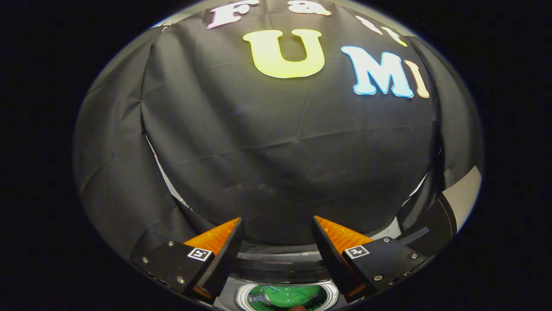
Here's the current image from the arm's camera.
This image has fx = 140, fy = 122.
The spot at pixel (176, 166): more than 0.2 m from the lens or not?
Yes.

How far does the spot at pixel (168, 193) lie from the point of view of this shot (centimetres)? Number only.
43.1

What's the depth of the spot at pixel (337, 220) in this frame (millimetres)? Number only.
743

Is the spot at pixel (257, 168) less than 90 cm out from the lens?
Yes.

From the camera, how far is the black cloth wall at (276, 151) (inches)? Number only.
21.3

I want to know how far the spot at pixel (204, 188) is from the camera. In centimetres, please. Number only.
51.3

